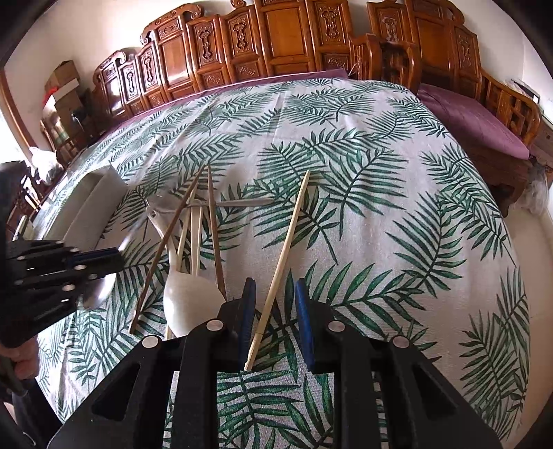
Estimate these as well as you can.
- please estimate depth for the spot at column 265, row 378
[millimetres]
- The depth is 118 millimetres.
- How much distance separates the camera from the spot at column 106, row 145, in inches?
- Its depth is about 21.1 inches.
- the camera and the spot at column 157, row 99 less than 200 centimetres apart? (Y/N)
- Y
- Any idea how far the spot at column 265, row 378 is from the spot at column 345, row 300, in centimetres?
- Best guess: 7.7 centimetres.
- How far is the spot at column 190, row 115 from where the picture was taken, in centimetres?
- Maybe 42.8 centimetres.
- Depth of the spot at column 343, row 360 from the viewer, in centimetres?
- Roughly 6.0 centimetres from the viewpoint.
